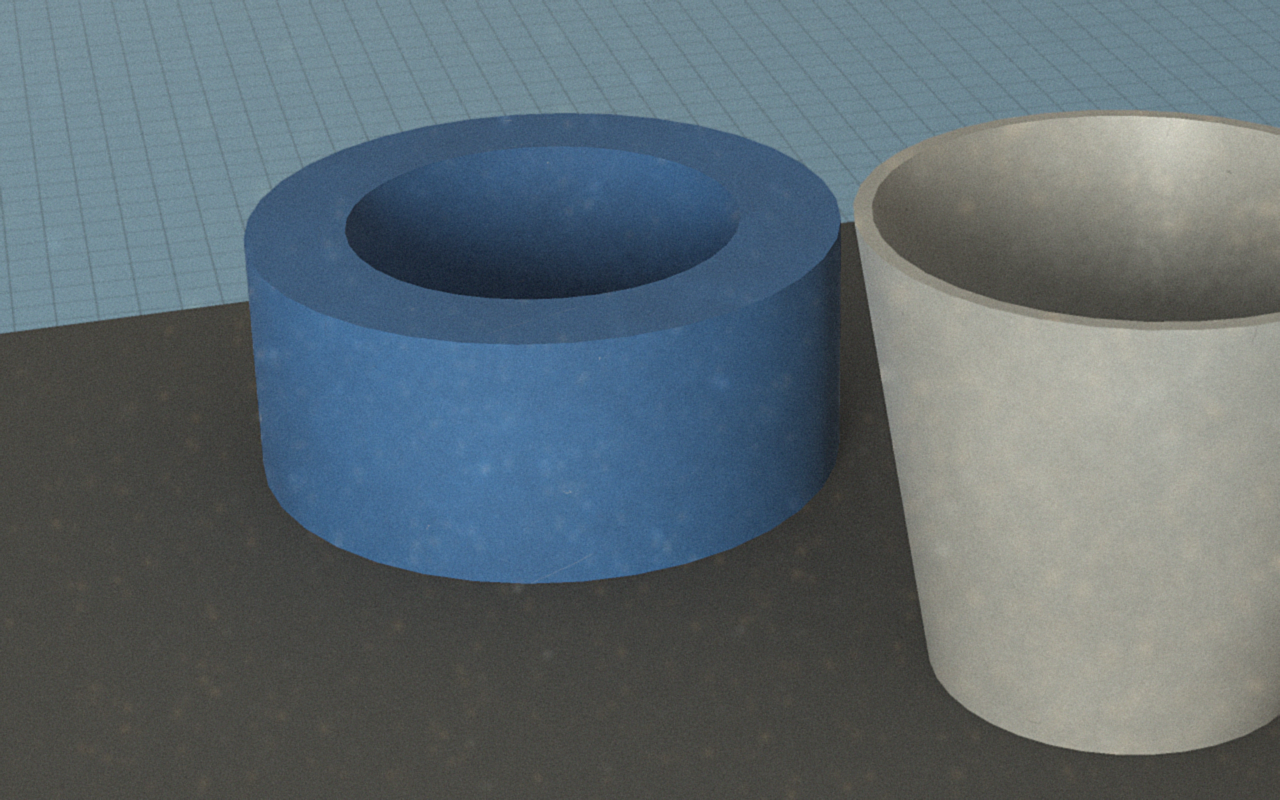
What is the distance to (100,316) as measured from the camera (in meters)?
2.230

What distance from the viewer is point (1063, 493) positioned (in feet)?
1.499

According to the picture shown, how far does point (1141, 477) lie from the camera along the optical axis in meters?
0.451

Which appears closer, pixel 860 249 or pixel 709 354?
pixel 860 249

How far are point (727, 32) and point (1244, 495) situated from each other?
2350 mm

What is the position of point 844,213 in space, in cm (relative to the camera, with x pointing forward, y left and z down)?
(237.7, -16.4, -15.0)

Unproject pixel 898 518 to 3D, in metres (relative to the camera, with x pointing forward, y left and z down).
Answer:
(0.559, -0.049, 0.022)

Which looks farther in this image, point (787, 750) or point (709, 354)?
point (709, 354)

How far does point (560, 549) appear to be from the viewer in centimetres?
53.7

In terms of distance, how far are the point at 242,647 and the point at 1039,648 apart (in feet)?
0.464

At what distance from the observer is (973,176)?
0.511m

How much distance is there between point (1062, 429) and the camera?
1.477 feet

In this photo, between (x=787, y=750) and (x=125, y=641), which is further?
(x=125, y=641)

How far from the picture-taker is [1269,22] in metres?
2.768

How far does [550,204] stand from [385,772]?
16.2 centimetres

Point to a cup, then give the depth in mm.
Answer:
(1085, 430), 449 mm

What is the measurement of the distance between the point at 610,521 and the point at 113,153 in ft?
6.757

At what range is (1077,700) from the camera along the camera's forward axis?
480mm
